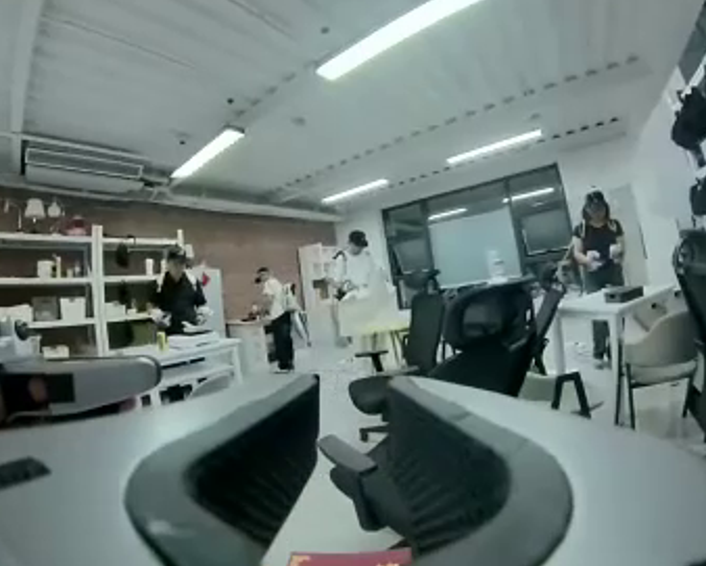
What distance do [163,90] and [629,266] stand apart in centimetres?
575.2

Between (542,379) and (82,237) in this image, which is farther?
(82,237)

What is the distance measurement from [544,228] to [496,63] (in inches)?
113.42

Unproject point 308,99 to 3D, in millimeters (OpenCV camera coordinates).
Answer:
(-430, -1716, 2612)

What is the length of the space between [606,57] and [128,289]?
5.706m

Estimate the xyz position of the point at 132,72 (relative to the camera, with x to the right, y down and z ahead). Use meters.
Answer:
(-1.724, -1.553, 1.771)

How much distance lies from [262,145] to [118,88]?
1.736 m

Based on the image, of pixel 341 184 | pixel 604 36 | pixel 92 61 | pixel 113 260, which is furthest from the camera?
pixel 341 184

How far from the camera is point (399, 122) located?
3293 millimetres

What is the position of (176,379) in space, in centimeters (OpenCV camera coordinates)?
(-135.5, 78.2, 226.7)

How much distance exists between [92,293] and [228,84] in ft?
8.527

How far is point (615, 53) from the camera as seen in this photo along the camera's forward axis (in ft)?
6.558

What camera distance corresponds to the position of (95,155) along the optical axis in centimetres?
260.7

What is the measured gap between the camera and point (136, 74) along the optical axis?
1807mm

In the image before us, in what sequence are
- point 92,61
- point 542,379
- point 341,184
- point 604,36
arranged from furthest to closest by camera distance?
1. point 341,184
2. point 604,36
3. point 92,61
4. point 542,379

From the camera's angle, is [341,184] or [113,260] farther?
[341,184]

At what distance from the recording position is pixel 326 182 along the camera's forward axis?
15.064 ft

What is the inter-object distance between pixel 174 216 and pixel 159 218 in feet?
0.733

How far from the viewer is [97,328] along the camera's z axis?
9.082 ft

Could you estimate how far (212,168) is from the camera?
3.840 meters

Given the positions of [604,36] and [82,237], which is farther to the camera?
[82,237]

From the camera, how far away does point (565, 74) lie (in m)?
2.400

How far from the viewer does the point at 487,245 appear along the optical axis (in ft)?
15.564
